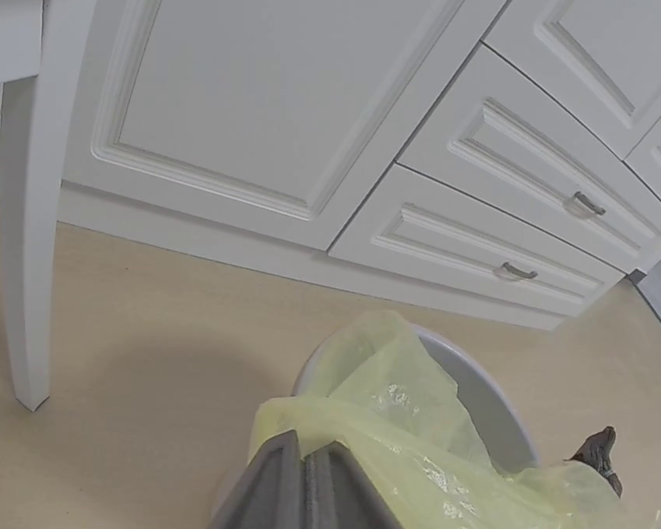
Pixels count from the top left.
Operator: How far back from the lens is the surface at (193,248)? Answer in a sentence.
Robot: I'd estimate 56.8 cm.
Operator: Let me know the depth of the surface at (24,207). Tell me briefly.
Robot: 17.1 cm or so.
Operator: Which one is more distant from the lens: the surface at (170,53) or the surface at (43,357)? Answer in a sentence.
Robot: I'd go with the surface at (170,53).
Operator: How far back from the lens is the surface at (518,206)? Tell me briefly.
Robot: Approximately 62.2 cm.
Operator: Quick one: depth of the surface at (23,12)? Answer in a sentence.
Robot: It's about 10.3 cm away.
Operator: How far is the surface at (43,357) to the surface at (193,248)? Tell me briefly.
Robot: About 30.3 cm apart.
